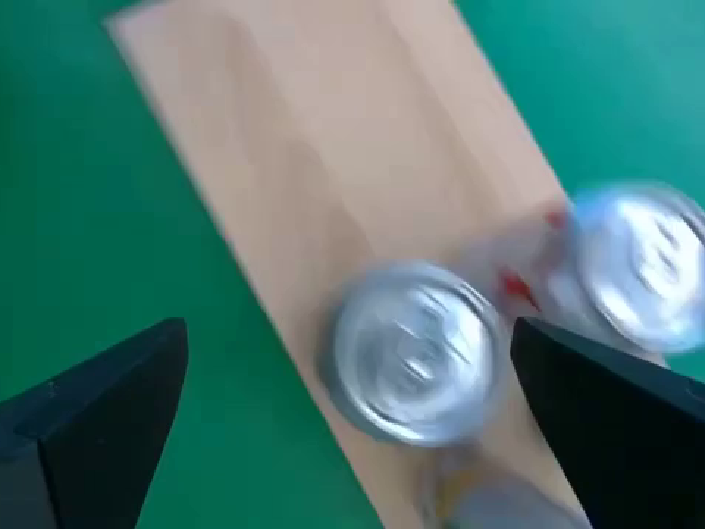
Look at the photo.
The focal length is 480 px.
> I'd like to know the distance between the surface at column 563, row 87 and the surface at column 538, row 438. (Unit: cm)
It comes to 24.8 cm.
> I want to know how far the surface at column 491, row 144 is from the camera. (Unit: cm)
Looks like 30.0 cm.
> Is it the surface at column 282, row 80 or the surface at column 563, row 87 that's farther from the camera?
The surface at column 563, row 87 is further.
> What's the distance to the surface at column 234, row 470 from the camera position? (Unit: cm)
30.1 cm or so.
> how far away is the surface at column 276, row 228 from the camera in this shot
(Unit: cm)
27.3 cm or so.
